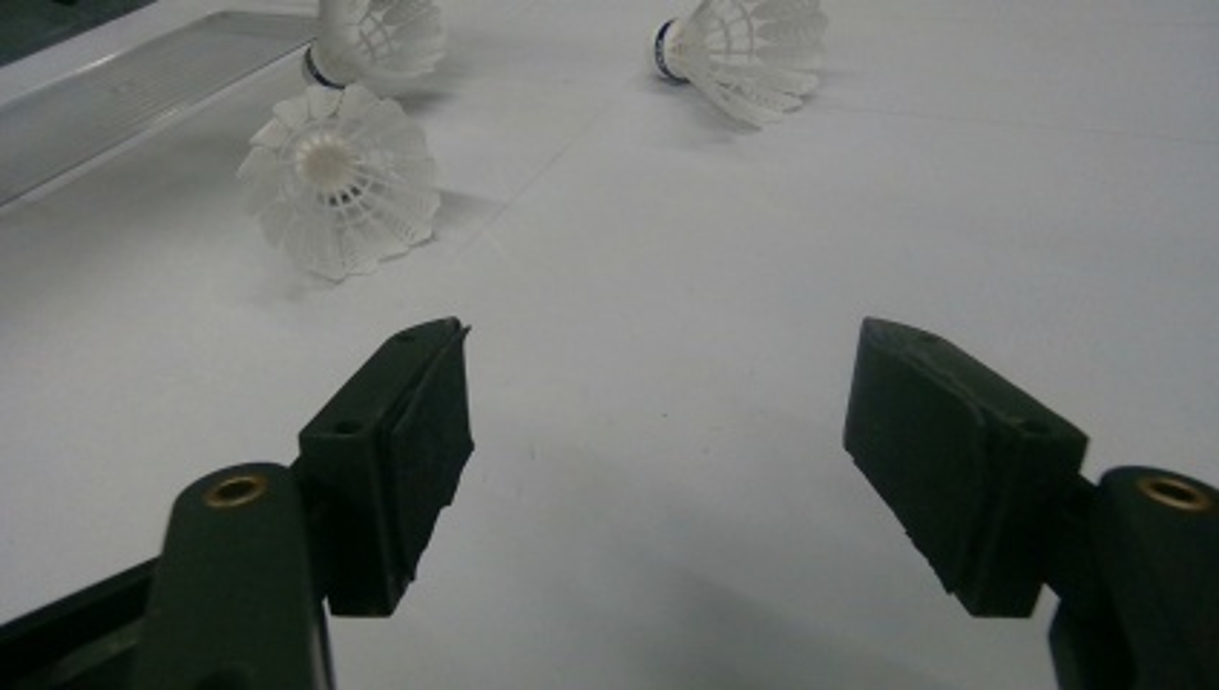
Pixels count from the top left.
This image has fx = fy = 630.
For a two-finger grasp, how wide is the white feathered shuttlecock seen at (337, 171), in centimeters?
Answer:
6.1
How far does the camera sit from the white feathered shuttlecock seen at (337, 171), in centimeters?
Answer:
21.3
